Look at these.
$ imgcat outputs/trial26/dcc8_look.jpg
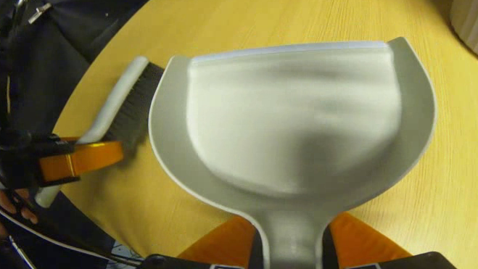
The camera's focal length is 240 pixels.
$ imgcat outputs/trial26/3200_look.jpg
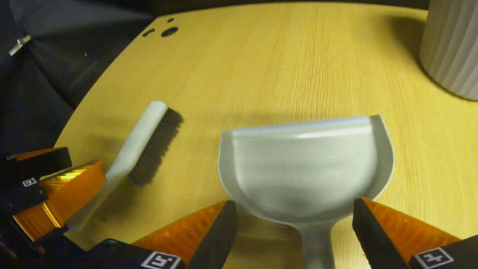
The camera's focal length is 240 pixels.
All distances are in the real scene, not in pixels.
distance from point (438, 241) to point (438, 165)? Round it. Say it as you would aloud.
Seventeen centimetres.
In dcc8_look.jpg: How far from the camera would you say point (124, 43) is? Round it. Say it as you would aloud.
Forty-three centimetres.
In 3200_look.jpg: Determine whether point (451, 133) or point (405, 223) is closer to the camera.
Point (405, 223).
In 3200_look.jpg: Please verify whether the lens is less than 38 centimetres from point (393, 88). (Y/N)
Y.
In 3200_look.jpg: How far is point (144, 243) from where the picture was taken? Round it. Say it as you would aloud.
Eleven centimetres.
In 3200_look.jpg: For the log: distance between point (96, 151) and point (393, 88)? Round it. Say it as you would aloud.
Forty-eight centimetres.
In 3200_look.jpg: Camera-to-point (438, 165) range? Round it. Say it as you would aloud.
Nineteen centimetres.
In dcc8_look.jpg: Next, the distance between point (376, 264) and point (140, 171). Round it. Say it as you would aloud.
Twenty-seven centimetres.
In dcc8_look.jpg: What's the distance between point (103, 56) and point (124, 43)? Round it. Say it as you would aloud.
Six centimetres.
